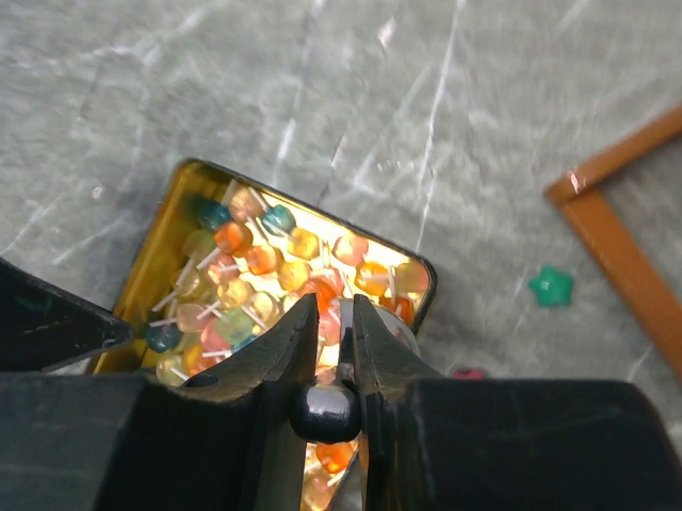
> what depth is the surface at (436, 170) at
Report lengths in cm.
That's 26.7 cm.
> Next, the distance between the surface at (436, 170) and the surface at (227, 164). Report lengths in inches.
About 5.9 in apart.
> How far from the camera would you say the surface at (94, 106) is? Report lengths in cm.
Its depth is about 34.2 cm.
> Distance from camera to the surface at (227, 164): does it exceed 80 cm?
No.
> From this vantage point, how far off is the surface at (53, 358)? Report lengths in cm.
Roughly 22.8 cm.
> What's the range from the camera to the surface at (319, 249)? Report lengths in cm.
27.0 cm from the camera.
